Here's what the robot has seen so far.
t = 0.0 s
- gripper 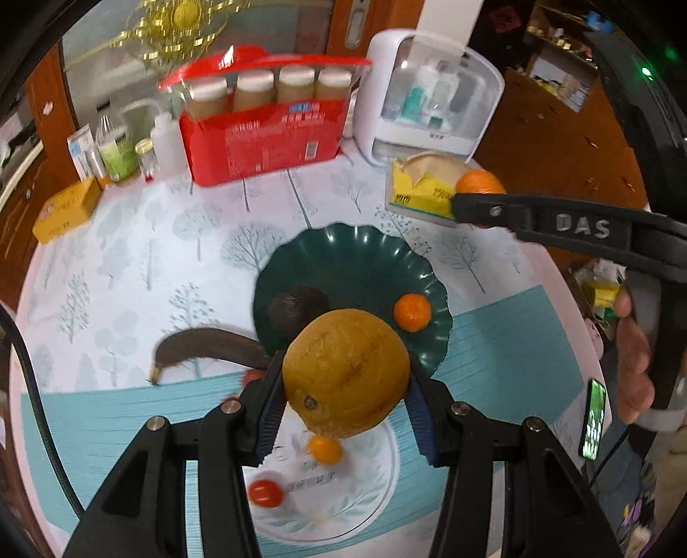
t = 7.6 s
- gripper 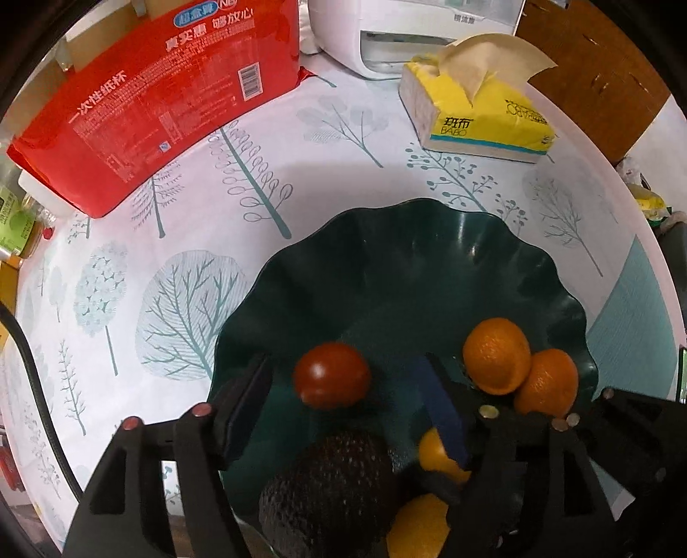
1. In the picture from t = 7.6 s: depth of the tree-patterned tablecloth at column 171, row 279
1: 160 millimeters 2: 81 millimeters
1
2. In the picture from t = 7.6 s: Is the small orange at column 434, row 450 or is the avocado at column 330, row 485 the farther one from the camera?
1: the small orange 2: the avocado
1
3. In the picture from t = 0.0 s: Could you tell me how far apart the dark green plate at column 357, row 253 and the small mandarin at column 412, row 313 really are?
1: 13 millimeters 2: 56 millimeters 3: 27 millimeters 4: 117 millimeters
4
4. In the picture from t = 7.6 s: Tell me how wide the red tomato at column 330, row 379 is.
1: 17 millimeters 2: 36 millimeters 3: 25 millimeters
2
